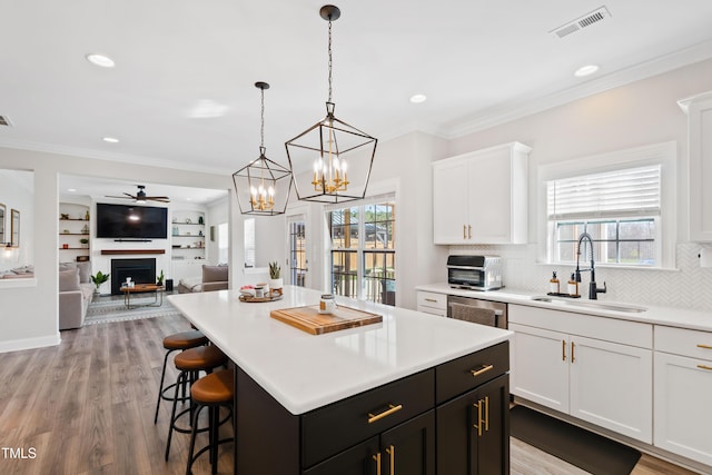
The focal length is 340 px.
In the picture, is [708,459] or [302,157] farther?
[302,157]

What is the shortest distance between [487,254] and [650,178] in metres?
1.43

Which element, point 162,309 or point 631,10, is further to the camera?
point 162,309

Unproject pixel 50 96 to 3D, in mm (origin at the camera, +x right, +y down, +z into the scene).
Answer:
(-2679, -1240, 2994)

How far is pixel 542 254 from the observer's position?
124 inches

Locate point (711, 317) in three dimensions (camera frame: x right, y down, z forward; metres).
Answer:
(2.13, 0.48, 2.05)

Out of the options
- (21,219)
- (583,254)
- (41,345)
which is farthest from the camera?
(21,219)

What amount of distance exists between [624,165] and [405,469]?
2.75 m

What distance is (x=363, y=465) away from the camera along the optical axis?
1.12 m

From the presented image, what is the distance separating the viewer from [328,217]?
5.13m

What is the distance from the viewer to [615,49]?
2.35 meters

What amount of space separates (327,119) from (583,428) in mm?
2775

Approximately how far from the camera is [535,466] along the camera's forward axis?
6.86 feet

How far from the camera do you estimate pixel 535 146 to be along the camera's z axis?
3201 mm

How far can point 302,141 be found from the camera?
15.0 feet

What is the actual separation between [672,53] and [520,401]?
9.27 ft

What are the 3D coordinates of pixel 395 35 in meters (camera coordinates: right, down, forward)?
(0.25, -1.28, 2.16)

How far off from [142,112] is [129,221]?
7173 millimetres

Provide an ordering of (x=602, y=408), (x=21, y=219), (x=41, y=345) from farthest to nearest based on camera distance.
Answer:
(x=21, y=219) > (x=41, y=345) > (x=602, y=408)

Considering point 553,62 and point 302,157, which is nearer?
point 553,62

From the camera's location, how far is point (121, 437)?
2.38m

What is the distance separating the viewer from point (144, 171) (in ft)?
16.6

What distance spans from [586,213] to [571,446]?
5.88ft
